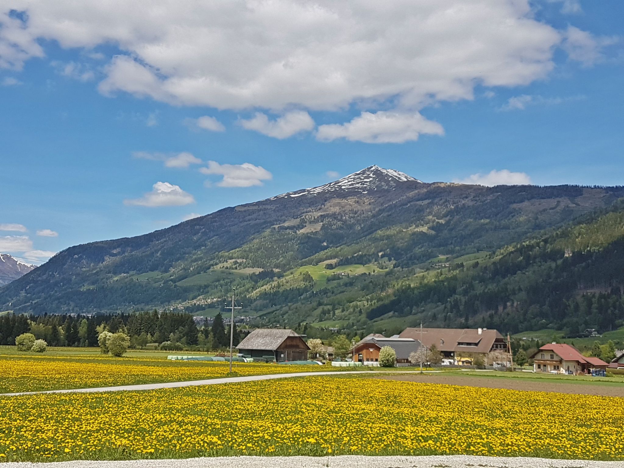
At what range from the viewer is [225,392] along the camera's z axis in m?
43.8

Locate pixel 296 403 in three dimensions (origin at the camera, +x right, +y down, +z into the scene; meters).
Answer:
(-1.14, 12.06, 36.69)

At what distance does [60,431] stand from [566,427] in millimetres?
27467

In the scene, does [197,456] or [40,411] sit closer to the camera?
[197,456]

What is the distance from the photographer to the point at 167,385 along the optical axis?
50.4m

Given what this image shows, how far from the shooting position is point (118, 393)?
1597 inches

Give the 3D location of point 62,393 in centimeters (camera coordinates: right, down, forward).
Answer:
(-1916, 1222, 3966)

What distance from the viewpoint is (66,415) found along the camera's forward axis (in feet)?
92.8

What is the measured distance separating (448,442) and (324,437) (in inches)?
232

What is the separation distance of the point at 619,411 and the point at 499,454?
2410cm

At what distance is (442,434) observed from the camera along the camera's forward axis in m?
26.3

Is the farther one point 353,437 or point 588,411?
point 588,411

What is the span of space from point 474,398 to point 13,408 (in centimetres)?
3562

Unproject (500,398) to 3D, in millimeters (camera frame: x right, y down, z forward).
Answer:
(17259, 15031, 47250)

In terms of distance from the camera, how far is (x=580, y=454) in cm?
2306

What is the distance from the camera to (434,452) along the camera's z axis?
2245cm

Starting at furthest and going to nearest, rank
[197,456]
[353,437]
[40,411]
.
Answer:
[40,411] → [353,437] → [197,456]

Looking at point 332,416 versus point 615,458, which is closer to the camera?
point 615,458

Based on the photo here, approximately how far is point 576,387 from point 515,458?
57.6m

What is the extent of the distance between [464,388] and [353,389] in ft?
51.1

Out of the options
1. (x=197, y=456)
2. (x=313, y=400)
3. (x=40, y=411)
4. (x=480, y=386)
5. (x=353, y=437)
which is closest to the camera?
(x=197, y=456)

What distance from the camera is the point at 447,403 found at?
40.8m

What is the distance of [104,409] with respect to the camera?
31.2m
